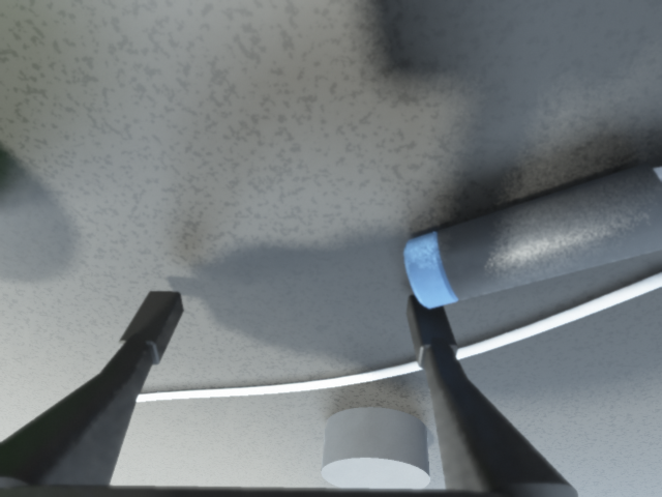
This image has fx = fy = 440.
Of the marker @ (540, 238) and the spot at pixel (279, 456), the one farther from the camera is the spot at pixel (279, 456).
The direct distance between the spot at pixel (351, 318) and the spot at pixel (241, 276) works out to 4 centimeters.
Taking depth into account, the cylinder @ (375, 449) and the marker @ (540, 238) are 12 centimeters apart.
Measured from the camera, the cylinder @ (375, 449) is 18 centimeters away.
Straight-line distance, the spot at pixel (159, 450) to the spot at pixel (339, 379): 15 centimeters.
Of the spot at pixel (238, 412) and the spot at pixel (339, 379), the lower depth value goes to the spot at pixel (339, 379).
